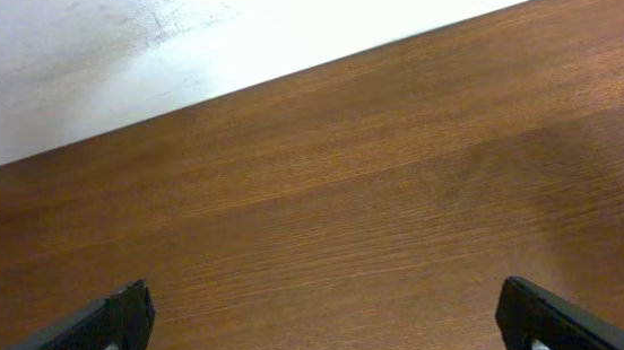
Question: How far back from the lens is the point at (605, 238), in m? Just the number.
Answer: 0.322

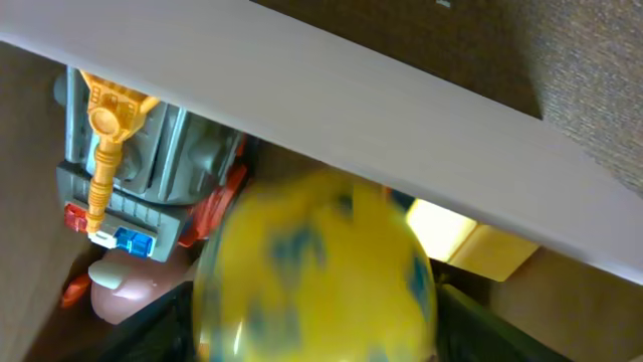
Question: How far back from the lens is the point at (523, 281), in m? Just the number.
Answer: 0.118

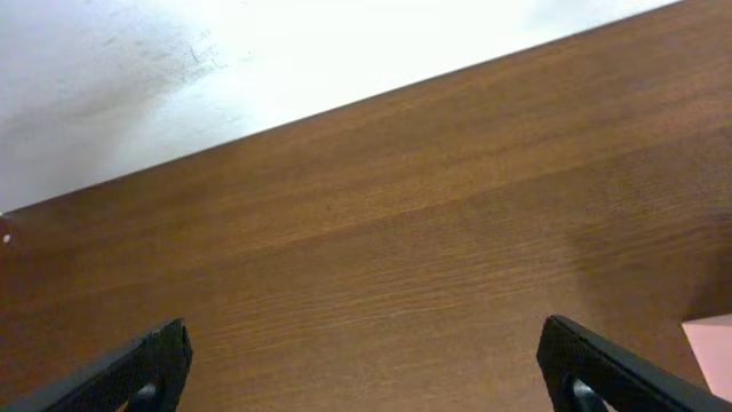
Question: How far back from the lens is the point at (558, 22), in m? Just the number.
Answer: 0.389

